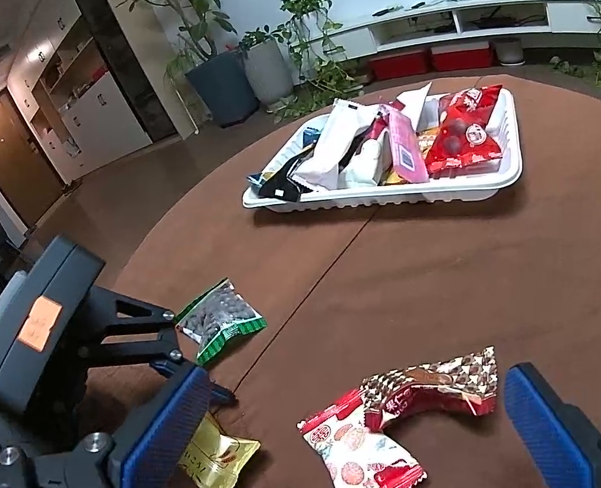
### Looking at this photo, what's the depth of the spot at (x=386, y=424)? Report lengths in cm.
16.0

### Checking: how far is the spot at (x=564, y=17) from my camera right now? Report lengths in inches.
44.3

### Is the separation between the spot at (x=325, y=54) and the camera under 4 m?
Yep

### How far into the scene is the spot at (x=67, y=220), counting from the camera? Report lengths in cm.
318.3

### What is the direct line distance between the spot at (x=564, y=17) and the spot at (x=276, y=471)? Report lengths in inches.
77.9

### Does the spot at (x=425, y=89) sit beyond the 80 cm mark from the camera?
Nope

